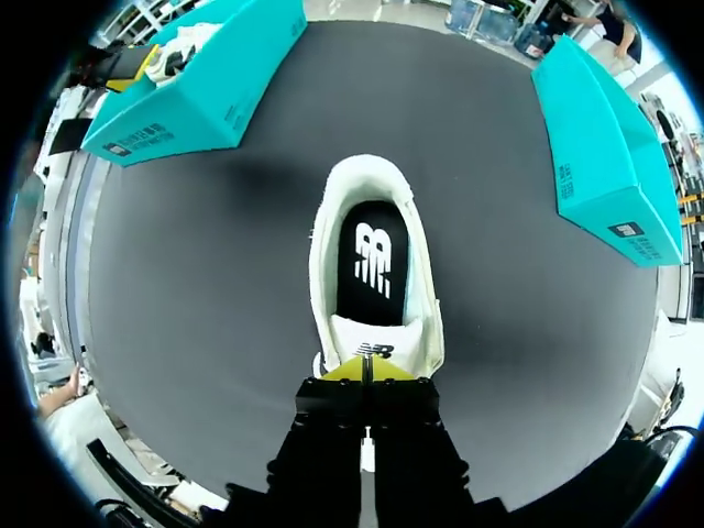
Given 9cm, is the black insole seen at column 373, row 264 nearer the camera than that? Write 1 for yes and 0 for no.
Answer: 0
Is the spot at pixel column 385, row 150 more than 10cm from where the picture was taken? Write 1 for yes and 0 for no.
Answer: 1
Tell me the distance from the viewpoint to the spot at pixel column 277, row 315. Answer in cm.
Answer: 22.9cm
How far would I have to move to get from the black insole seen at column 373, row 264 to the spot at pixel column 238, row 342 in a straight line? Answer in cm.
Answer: 18.3cm
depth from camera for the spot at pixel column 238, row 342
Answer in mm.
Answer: 228mm
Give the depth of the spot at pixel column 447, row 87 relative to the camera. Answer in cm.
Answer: 23.0cm
